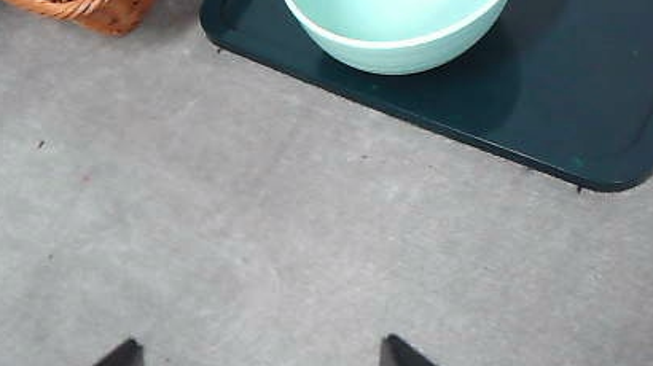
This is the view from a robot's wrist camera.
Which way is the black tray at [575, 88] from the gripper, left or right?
right
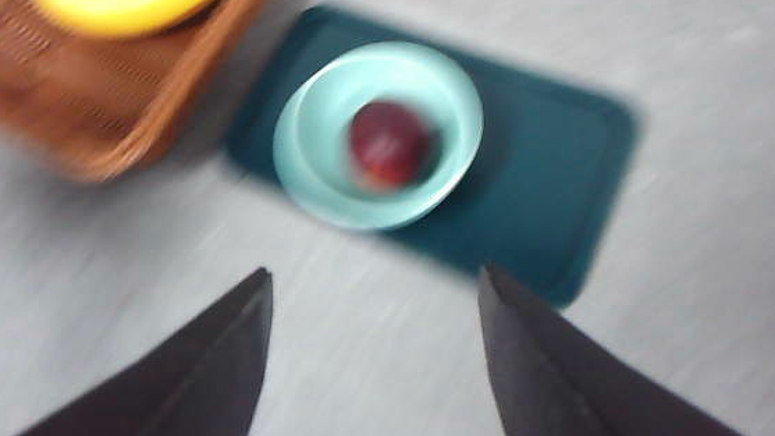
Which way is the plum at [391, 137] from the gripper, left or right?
right
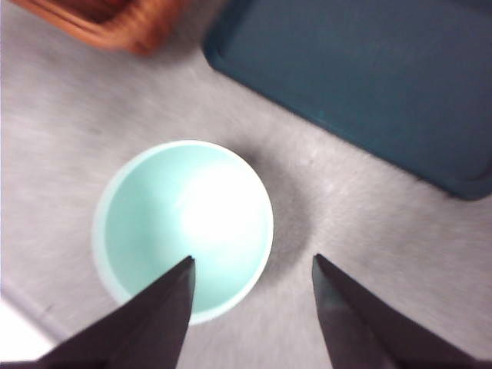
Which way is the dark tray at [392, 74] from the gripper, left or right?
right
